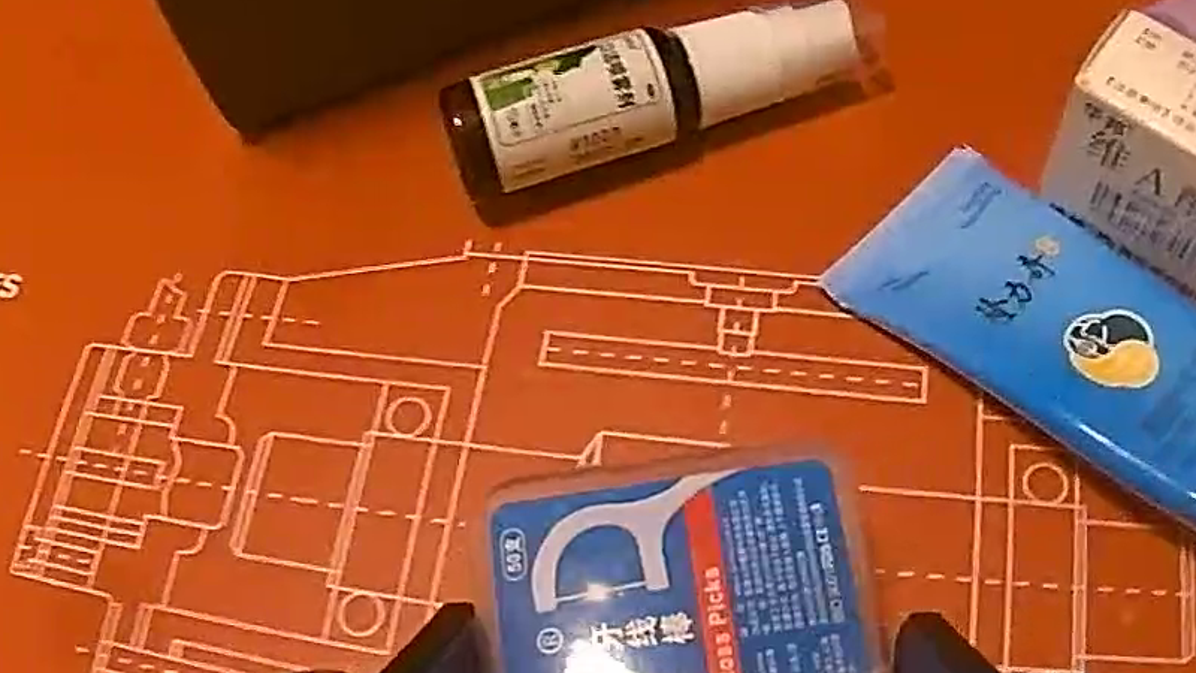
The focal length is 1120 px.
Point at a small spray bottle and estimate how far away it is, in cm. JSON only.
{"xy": [525, 124], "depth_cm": 20.1}
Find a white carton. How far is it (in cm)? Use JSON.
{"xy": [1181, 157], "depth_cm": 17.5}
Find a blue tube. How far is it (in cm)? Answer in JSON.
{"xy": [973, 272], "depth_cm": 20.3}
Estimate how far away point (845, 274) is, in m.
0.205
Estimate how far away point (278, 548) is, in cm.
18.7
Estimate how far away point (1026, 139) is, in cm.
22.2
